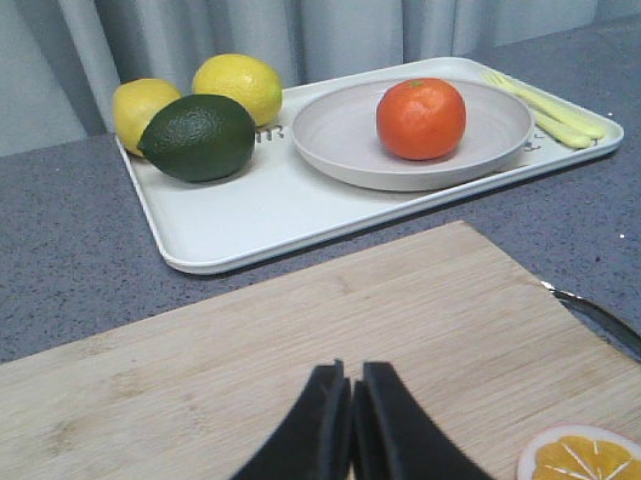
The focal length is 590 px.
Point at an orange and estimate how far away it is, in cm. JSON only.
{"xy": [421, 112], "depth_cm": 43.9}
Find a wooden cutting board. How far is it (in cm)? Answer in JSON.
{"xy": [96, 436], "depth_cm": 26.1}
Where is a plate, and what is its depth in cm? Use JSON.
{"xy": [333, 130], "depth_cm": 54.4}
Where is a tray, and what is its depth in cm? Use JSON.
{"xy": [279, 206], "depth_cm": 43.6}
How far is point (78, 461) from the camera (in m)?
0.251
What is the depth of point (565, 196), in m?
0.429
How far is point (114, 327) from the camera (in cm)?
34.1
